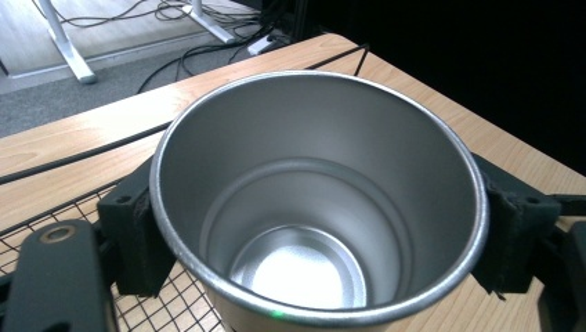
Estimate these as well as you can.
Judging by depth only, is the surface at (219, 57) nearer to the viewer than the surface at (245, 15)?
yes

By how much does the camera's distance to the surface at (185, 26) exceed its distance to the surface at (420, 40)? Round it. Tell me briefly.
0.7 metres more distance.

How much distance separates the camera from the surface at (366, 76)? Round it. Tell me briefly.
I'd estimate 0.5 metres.

Which is further off, the surface at (448, 169) or the surface at (44, 62)? Tell me briefly.
Probably the surface at (44, 62).

Determine the distance from the surface at (420, 40) to the surface at (245, 15). Round it. Tell me briefly.
Around 1.3 metres, point to point.

